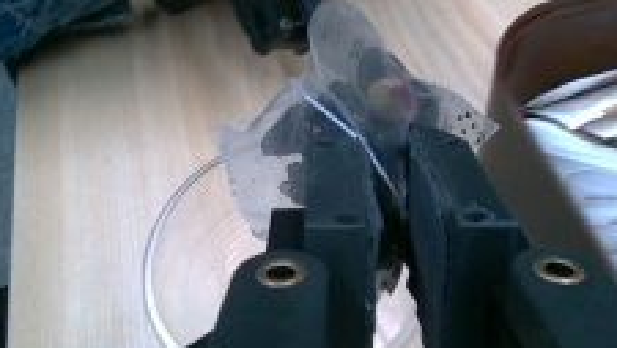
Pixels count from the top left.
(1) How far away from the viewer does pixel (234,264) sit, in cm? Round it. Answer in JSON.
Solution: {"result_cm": 25}
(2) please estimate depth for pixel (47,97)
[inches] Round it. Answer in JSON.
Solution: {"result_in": 12}
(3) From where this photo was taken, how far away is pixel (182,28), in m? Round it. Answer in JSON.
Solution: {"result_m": 0.33}
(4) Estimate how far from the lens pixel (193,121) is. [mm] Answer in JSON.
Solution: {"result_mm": 292}
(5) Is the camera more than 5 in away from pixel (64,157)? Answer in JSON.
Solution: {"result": true}
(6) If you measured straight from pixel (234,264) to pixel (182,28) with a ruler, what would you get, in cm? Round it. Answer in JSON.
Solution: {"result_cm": 15}
